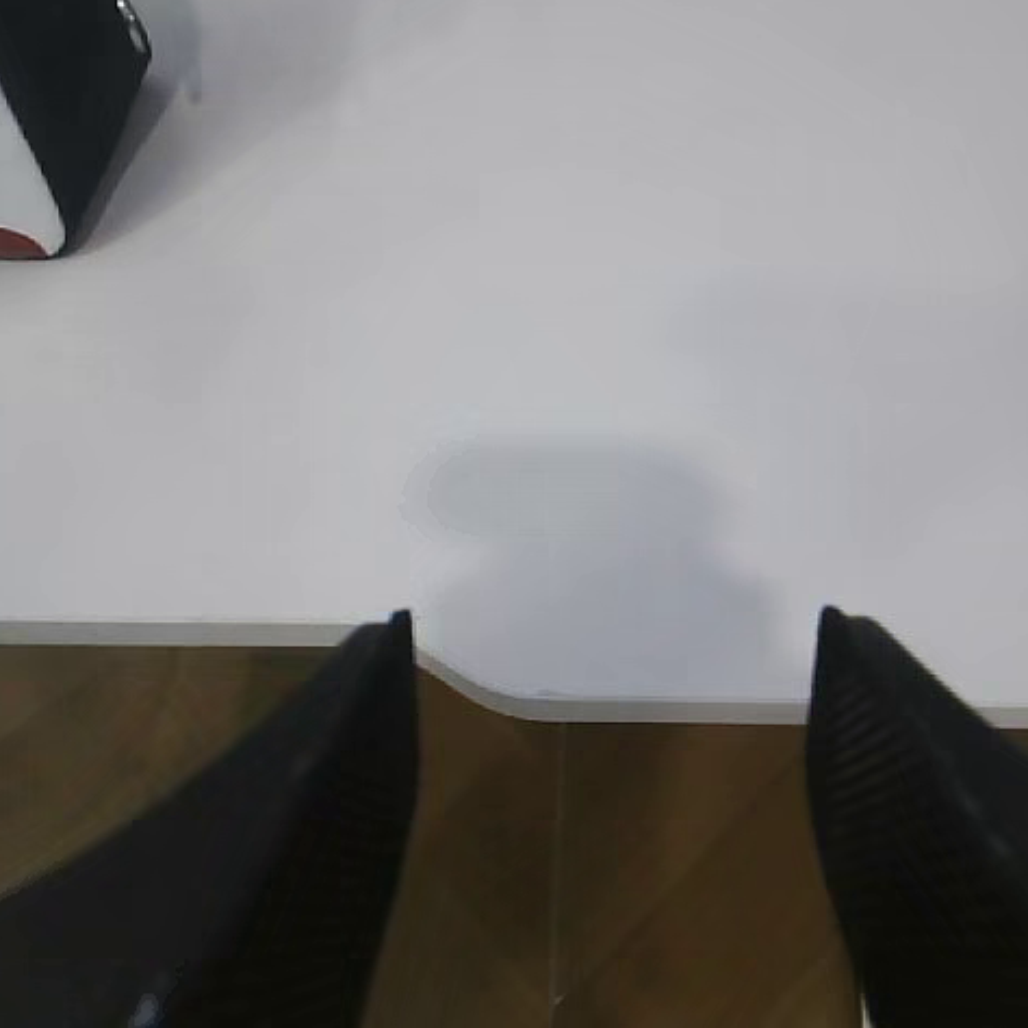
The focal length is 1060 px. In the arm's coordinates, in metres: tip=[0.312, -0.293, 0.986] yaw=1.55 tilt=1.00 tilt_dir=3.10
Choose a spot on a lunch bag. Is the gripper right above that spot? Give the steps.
Lunch bag: at (33, 96)
Going straight down, the gripper lands at: (577, 961)
Error right in the image ≈ -0.202 m
Error up in the image ≈ 0.289 m
Image right, in the arm's axes = (cos(yaw), sin(yaw)) = (cos(1.55), sin(1.55)) = (0.021, 1.000)
Image up, in the arm's axes = (-sin(yaw), cos(yaw)) = (-1.000, 0.021)
Move = error right * image right + error up * image up = -0.202 * (0.021, 1.000) + 0.289 * (-1.000, 0.021) = (-0.293, -0.196) m
Target = tip + move = (0.312, -0.293) + (-0.293, -0.196) = (0.019, -0.489) m
Distance to move = sqrt((-0.293)^2 + (-0.196)^2) = 0.353 m
Lined up (within 0.02 m)? 0.353 >= 0.02, so no
